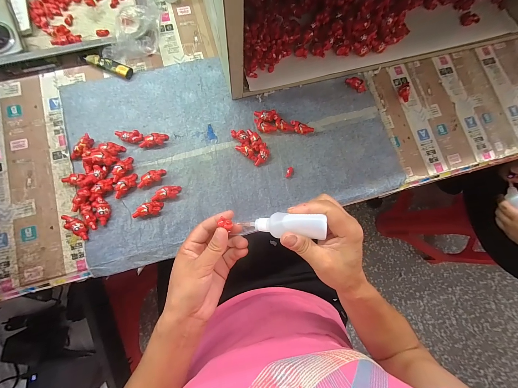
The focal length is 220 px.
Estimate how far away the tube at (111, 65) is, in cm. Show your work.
Edge pixels: (85, 56), (132, 75)
Physical size ≈ 8.2 cm
Apparent size = √((132 − 85)² + (75 − 56)²) = 51 px
Depth = focal length × physical size / apparent size = 220 × 8.2 / 51 = 35.4 cm
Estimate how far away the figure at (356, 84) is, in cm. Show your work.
Edge pixels: (346, 78), (366, 90)
Physical size ≈ 4.0 cm
Apparent size = √((366 − 346)² + (90 − 78)²) = 23 px
Depth = focal length × physical size / apparent size = 220 × 4.0 / 23 = 38.3 cm
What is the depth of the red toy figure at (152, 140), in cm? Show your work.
Edge pixels: (138, 144), (169, 138)
Physical size ≈ 4.8 cm
Apparent size = √((169 − 138)² + (144 − 138)²) = 32 px
Depth = focal length × physical size / apparent size = 220 × 4.8 / 32 = 33.0 cm
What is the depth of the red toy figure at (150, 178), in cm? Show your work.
Edge pixels: (137, 187), (165, 170)
Physical size ≈ 4.9 cm
Apparent size = √((165 − 137)² + (187 − 170)²) = 33 px
Depth = focal length × physical size / apparent size = 220 × 4.9 / 33 = 32.7 cm
